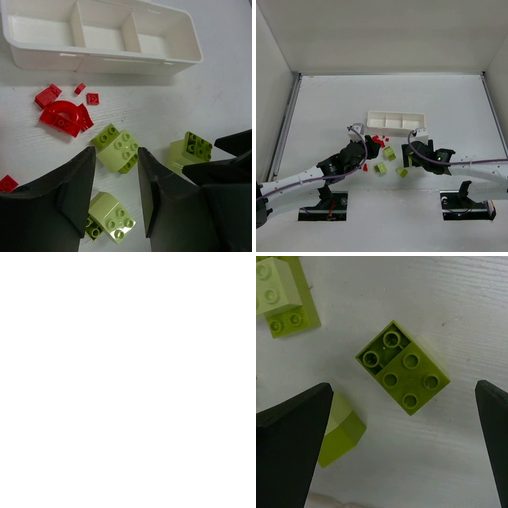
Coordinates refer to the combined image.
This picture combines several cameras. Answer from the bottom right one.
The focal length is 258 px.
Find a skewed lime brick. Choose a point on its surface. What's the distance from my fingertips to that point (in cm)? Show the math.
Where the fingertips would meet: pixel (403, 386), depth ≈ 14.9 cm
Skewed lime brick: pixel (411, 374), depth ≈ 14.4 cm
Ahead = object depth - fingertip depth = 14.4 - 14.9 = -0.5 cm
Right of the fingertips ≈ 0.5 cm
Down from the fingertips ≈ -0.7 cm
Distance = √(ahead² + right² + down²) = √((-0.5)² + 0.5² + (-0.7)²) = 1.0 cm
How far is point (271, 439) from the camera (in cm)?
8.6
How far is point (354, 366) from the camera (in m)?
0.21
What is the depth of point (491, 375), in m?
0.20
